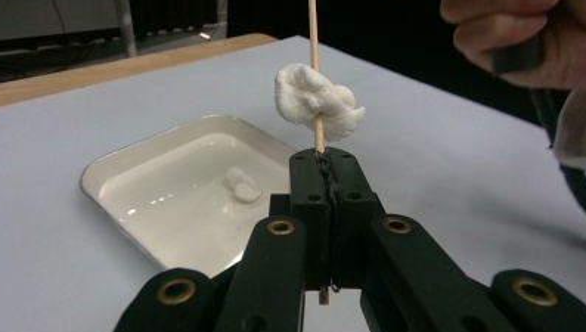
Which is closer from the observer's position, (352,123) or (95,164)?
(352,123)

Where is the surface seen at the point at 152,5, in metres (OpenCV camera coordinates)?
(-0.886, -1.018, 2.001)

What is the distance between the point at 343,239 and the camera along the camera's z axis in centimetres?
8.2

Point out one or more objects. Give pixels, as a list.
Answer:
- skewer (313, 33)

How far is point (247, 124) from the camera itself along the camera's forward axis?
12.12 inches

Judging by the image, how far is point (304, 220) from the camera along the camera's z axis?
0.081m

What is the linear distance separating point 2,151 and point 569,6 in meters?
0.394

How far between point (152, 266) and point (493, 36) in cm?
23.3

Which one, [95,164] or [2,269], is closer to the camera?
[2,269]

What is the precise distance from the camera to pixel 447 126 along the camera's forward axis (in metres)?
0.415

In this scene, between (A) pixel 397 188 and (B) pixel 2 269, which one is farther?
(A) pixel 397 188

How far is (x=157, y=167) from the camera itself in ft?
0.878

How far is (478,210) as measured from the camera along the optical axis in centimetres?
29.1

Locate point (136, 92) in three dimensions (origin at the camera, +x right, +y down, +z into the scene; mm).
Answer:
(-179, -84, 363)

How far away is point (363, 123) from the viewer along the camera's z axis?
385mm

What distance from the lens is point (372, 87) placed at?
0.475 meters

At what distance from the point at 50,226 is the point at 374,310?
0.743 ft

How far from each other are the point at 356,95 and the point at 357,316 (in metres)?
0.317
